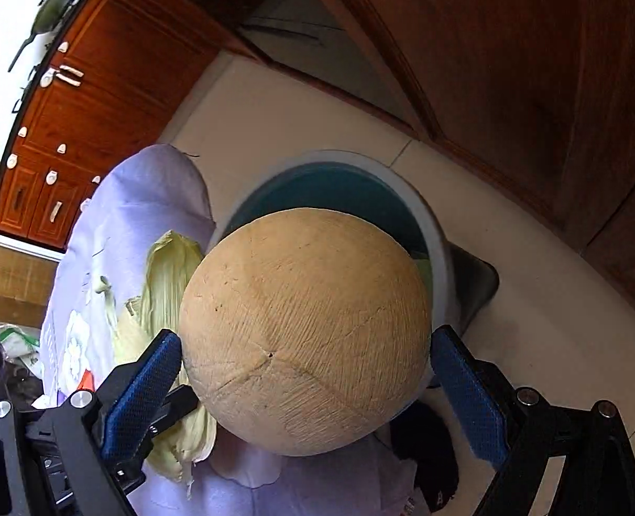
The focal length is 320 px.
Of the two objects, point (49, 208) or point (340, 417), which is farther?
point (49, 208)

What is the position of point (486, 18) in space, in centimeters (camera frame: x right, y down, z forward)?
(12.7, -17.2, 16.4)

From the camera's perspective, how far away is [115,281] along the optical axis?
31.2 cm

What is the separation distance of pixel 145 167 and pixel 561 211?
0.650 meters

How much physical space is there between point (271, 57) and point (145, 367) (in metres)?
1.003

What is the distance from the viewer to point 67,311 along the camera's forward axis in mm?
442

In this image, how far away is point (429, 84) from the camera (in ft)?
1.134

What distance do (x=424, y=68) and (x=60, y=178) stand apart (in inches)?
58.97

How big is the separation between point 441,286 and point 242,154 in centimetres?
94.6

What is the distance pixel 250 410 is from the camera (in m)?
0.099

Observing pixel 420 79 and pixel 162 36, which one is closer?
pixel 420 79

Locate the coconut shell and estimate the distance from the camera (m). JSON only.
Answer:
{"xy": [305, 329], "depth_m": 0.096}

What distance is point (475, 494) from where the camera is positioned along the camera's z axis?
0.455 m

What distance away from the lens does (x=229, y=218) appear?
0.999 ft

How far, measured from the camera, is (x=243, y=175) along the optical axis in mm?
978

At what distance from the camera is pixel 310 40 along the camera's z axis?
0.466 m

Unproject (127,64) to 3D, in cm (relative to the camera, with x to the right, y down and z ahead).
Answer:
(-77.1, -78.4, 97.7)

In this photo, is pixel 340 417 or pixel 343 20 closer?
pixel 340 417
